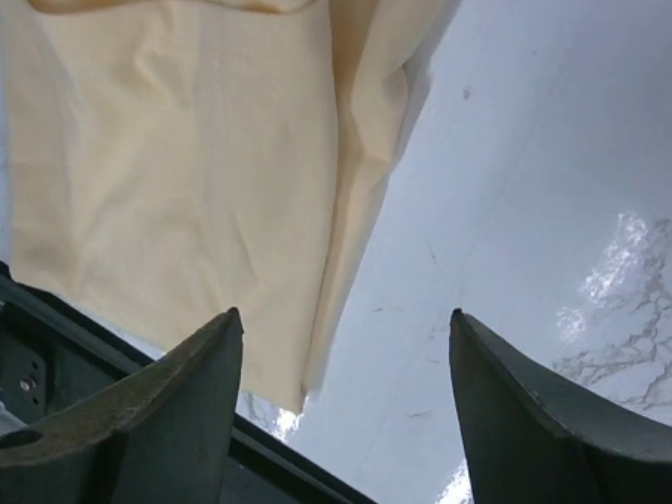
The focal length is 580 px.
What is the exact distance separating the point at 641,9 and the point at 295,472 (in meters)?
0.309

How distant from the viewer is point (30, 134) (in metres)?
0.314

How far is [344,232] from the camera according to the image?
25.3 centimetres

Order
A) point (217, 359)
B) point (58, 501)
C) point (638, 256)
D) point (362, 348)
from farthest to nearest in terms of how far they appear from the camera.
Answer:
point (362, 348)
point (638, 256)
point (217, 359)
point (58, 501)

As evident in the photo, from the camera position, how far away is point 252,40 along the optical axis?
19.5 centimetres

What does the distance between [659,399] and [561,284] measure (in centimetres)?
6.2

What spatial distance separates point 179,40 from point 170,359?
16.1 centimetres

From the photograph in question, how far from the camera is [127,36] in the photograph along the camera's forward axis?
0.234 metres

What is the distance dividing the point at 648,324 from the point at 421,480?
0.152 m

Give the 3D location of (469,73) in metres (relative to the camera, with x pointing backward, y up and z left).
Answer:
(-0.211, 0.066, -0.049)

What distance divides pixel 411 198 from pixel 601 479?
0.189 meters

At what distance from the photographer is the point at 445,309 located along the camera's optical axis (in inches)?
10.22

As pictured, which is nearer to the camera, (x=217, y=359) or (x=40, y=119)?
(x=217, y=359)

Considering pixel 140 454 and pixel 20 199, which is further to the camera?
pixel 20 199

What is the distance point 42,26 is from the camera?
232 millimetres

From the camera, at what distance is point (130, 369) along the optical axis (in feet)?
1.312

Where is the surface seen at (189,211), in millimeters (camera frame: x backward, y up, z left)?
(-278, 19, 70)

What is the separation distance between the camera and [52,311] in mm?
409

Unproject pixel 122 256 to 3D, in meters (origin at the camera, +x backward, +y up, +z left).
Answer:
(-0.316, -0.002, 0.115)

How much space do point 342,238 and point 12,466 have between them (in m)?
0.205

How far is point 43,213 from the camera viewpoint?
1.109 ft

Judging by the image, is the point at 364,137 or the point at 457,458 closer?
the point at 364,137

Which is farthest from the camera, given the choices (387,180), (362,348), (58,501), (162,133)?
(362,348)
